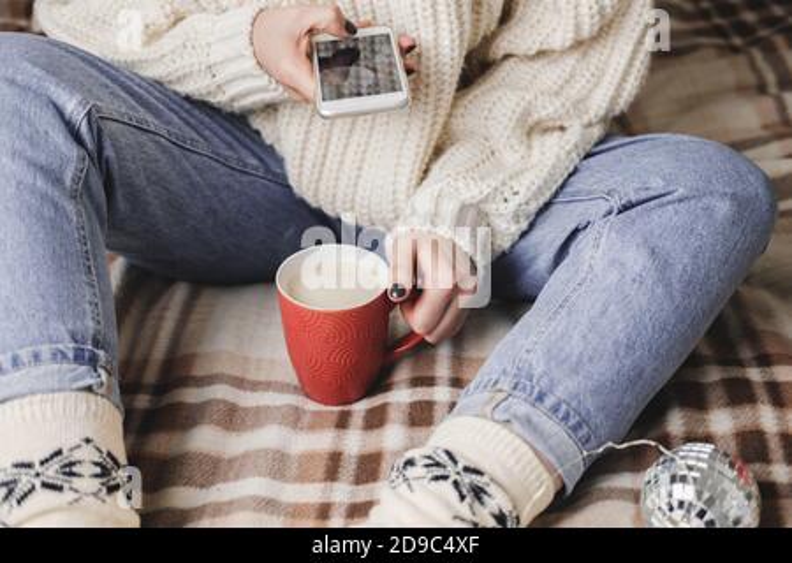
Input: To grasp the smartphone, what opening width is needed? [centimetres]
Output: The smartphone: about 7.0 centimetres.
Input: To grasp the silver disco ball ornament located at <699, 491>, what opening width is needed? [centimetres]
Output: The silver disco ball ornament located at <699, 491>: about 8.0 centimetres.
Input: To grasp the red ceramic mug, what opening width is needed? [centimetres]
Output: The red ceramic mug: about 8.7 centimetres.
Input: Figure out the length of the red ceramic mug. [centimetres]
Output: Around 12.6 centimetres long.
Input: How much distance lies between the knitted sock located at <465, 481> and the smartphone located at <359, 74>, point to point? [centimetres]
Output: They're about 33.5 centimetres apart.
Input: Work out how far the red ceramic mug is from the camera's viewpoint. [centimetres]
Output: I'd estimate 122.1 centimetres.
